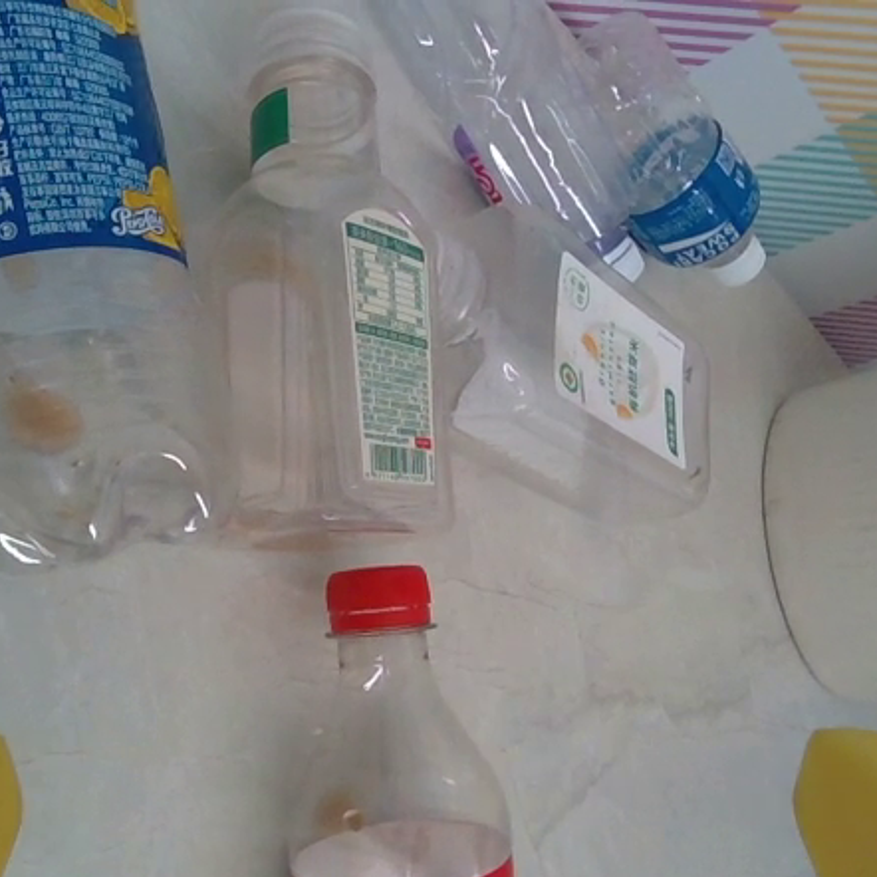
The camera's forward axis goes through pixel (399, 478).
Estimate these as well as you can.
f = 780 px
Input: where's the red-capped bottle relative to the fingertips? xyz in inches, axes x right, y down, z forward
Output: (0.0, 2.1, 4.2)
